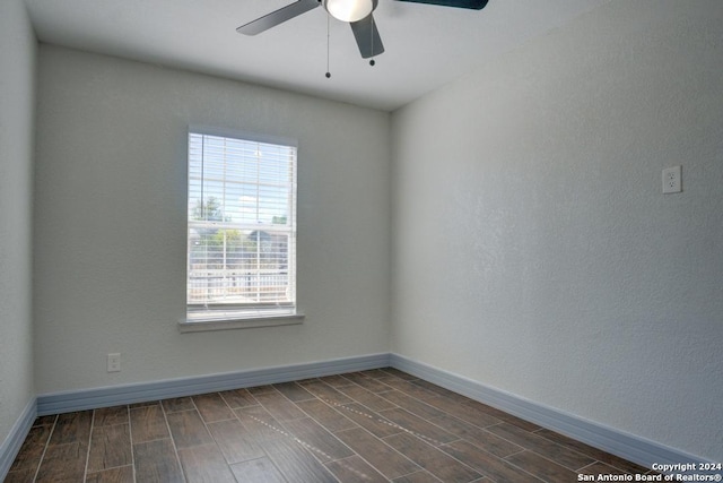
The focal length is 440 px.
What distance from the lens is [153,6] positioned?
8.40ft

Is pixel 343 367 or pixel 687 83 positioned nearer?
pixel 687 83

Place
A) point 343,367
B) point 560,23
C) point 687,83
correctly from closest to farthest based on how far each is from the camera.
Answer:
1. point 687,83
2. point 560,23
3. point 343,367

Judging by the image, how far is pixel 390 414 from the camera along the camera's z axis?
3016 millimetres

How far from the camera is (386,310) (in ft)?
14.3

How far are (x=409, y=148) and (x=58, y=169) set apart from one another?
2.79m

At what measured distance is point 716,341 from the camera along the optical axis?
80.7 inches

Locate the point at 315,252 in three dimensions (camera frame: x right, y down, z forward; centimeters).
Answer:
(-41, 10, 397)

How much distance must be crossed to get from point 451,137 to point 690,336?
2.18m

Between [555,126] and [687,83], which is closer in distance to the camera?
[687,83]

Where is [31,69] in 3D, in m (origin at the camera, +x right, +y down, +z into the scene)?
(-2.07, -1.07, 2.77)

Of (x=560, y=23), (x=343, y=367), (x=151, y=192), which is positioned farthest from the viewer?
(x=343, y=367)

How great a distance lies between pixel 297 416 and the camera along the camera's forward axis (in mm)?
2961

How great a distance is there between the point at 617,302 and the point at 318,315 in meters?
2.38

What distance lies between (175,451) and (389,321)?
2350 mm

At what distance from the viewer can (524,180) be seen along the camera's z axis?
118 inches

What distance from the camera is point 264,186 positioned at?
375 cm

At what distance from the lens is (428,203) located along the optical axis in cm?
389

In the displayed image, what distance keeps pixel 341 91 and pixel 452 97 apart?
0.96 m

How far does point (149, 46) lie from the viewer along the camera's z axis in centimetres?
305

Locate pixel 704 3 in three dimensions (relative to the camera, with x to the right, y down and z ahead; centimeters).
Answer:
(164, -114, 212)

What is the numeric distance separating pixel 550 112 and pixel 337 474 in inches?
97.4
